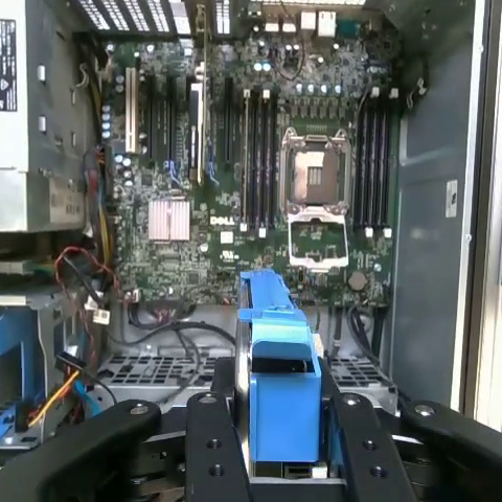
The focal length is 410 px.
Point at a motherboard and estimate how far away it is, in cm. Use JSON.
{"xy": [250, 149], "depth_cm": 44.2}
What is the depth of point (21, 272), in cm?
36.6
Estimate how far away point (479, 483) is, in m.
0.096
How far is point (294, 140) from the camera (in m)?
0.442
